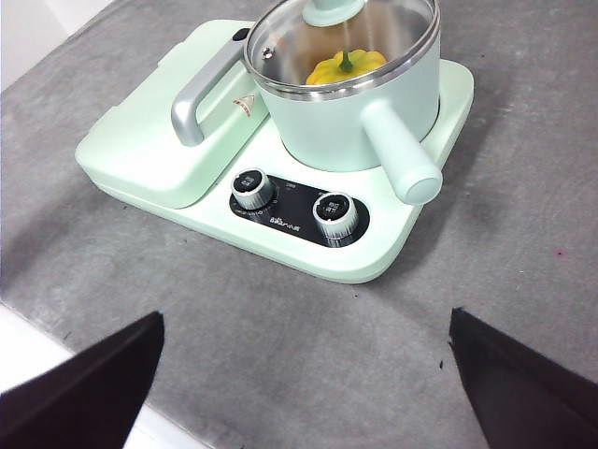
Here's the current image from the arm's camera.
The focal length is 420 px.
The distance between the camera and the grey bench at 523,234 comes out to 35 centimetres.
The estimated distance from the grey bench at 523,234 to the pumpkin at 347,67 is 20 centimetres.
The pumpkin at 347,67 lies at roughly 37 centimetres from the camera.
The estimated depth of the point at 121,192 from the camera is 43 centimetres.
